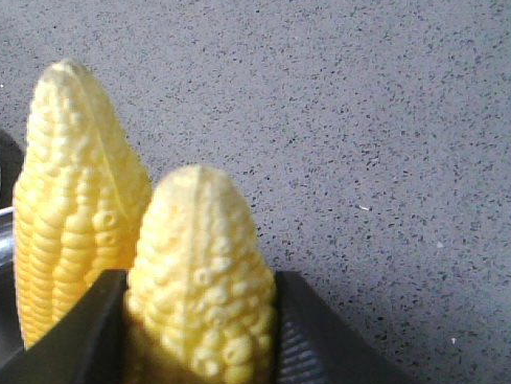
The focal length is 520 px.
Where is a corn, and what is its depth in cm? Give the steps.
Position in the image: (199, 311)
Opposite edges: (124, 306), (273, 306)
Apparent span = 273 - 124 = 149 px
True span ≈ 3.0 cm
Depth = focal length * true span / apparent span = 520 * 3.0 / 149 = 10.5 cm
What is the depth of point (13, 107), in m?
0.450
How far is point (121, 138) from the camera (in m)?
0.134
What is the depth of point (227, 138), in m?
0.356
